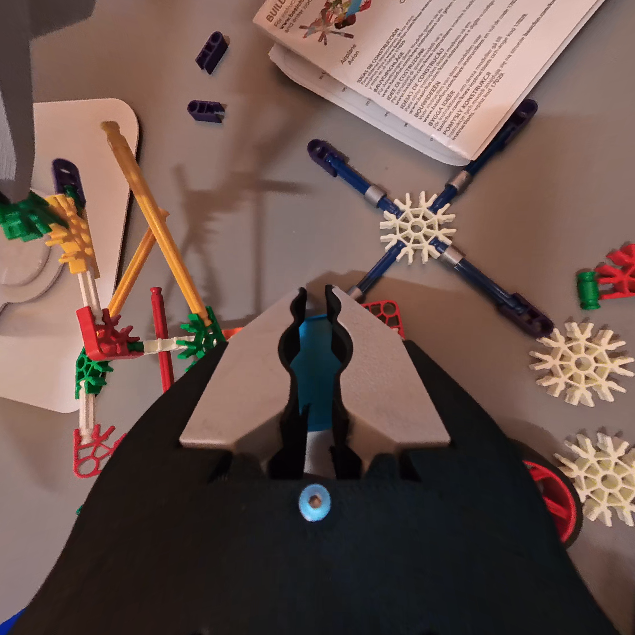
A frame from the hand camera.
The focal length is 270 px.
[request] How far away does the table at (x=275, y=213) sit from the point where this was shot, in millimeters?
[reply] Approximately 165 mm.
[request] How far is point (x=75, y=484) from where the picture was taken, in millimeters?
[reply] Approximately 184 mm.
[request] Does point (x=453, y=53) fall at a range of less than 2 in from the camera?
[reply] No.
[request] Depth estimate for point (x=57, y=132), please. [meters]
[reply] Approximately 0.203 m.
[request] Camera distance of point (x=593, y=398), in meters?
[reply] Approximately 0.125 m.
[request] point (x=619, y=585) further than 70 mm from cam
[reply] Yes.
